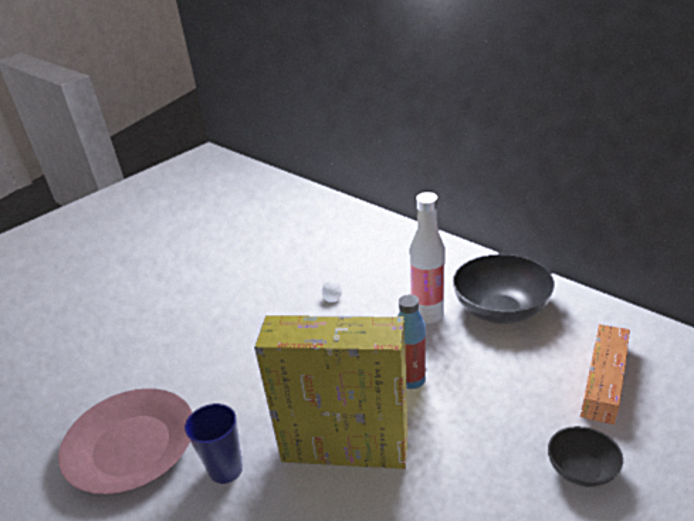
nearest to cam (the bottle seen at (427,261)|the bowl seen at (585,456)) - The bowl
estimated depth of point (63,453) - 89.1 cm
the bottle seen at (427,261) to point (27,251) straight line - 96.7 cm
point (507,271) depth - 116.5 cm
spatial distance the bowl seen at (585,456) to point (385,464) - 27.0 cm
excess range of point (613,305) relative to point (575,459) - 26.8 cm
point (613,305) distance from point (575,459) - 36.1 cm
